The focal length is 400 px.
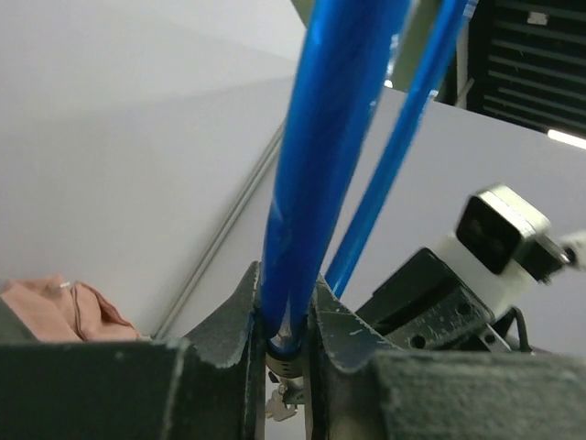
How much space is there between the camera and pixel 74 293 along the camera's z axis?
730 millimetres

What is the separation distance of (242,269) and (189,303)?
0.193 meters

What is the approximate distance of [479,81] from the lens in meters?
2.959

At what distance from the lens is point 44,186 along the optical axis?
70.9 centimetres

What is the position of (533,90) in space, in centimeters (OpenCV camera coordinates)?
(170.8, -92.2, 282.0)

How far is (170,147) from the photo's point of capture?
0.895 metres

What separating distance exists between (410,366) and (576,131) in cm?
355.9

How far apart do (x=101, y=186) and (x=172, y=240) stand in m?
0.274

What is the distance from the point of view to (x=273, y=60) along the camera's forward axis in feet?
3.376

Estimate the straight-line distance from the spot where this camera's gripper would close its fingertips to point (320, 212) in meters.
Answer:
0.074

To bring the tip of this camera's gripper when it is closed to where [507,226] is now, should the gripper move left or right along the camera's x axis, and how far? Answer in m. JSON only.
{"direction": "right", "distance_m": 0.126}

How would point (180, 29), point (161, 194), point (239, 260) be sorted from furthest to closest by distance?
point (239, 260)
point (161, 194)
point (180, 29)

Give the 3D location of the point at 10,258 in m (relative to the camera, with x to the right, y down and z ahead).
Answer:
(-0.523, 0.070, 0.715)

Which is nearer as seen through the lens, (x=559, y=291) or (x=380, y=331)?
(x=380, y=331)

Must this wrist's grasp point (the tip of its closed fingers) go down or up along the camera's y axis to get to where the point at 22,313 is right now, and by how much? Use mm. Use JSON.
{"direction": "down", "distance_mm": 135}

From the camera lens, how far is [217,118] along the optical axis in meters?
0.968

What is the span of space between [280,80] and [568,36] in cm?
216.5

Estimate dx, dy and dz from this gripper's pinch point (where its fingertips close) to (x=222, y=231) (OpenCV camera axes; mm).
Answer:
(-201, 14, 999)

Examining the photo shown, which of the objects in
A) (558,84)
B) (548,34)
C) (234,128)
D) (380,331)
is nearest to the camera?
(380,331)

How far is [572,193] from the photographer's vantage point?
33.52 inches

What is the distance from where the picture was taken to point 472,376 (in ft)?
0.106

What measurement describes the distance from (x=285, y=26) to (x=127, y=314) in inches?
33.42

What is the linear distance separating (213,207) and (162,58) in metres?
0.434

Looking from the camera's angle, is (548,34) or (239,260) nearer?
(239,260)

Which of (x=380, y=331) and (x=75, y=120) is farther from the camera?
(x=75, y=120)

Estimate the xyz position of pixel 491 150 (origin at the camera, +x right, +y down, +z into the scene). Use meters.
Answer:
(0.469, -0.164, 0.942)

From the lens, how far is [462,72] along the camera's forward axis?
2.835 metres
